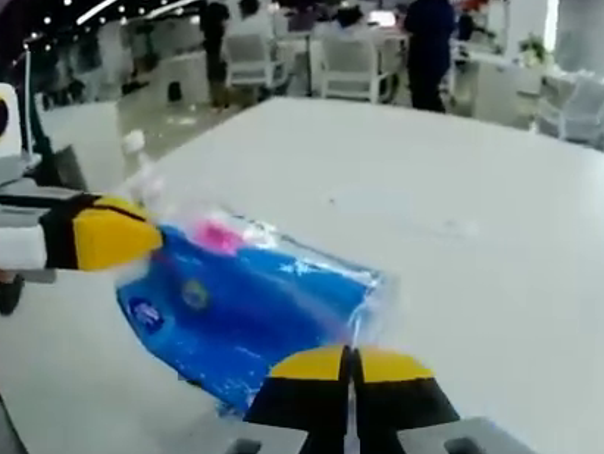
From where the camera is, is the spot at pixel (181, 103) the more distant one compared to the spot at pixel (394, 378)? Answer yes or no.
yes
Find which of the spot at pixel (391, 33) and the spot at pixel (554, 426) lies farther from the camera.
I'd go with the spot at pixel (391, 33).
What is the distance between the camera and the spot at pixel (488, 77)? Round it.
Maybe 219 centimetres.
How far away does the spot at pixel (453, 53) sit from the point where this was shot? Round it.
231 centimetres or so.
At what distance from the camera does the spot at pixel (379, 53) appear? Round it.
212 centimetres or so.
